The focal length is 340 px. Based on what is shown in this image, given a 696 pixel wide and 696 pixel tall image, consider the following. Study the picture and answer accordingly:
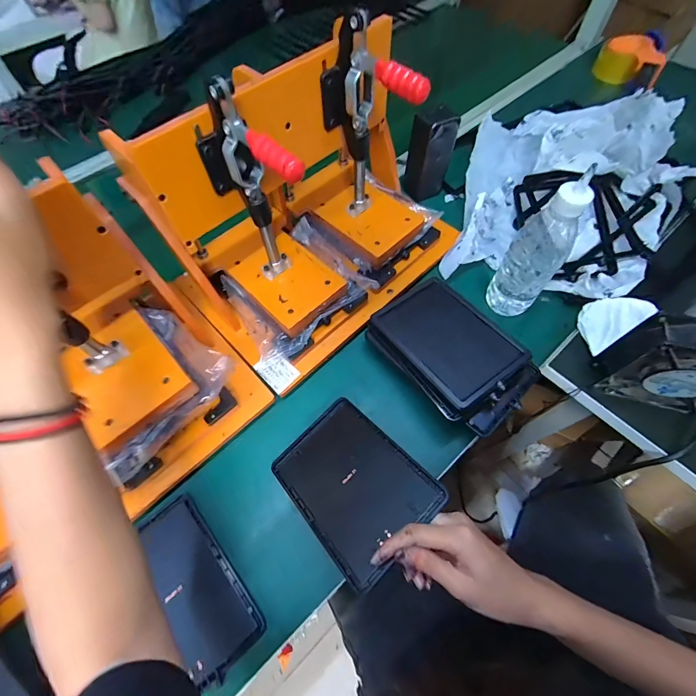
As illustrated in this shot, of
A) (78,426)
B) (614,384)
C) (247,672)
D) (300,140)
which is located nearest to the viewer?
(78,426)

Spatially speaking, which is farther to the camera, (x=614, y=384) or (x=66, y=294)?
(x=614, y=384)

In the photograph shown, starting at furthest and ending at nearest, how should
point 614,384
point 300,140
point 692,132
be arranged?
point 692,132, point 300,140, point 614,384

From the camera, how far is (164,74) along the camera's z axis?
32.37 inches

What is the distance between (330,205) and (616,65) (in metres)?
0.741

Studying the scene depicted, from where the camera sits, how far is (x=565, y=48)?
2.895 ft

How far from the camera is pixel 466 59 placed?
3.959 ft

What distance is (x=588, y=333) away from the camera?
0.448m

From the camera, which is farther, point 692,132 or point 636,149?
point 692,132

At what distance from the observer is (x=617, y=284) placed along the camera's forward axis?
481mm

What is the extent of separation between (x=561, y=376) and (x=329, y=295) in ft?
1.022

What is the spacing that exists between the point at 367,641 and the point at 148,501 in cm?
35.4

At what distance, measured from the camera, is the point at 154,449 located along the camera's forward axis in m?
0.341

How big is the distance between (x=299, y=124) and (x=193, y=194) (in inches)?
7.51

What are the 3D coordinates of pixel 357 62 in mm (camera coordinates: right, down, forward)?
(9, -290, 346)

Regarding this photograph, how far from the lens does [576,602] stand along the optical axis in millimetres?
288

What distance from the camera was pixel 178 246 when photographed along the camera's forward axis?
1.253 ft

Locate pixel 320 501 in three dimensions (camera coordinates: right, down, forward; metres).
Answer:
(-0.034, 0.184, 0.407)

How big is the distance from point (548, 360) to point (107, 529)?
0.485 metres

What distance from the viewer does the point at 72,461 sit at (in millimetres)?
208

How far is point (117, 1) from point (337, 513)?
1857 mm

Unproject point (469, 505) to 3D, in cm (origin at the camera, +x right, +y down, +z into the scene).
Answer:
(36.5, 47.6, 103.6)

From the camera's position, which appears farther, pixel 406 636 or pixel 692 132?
pixel 692 132
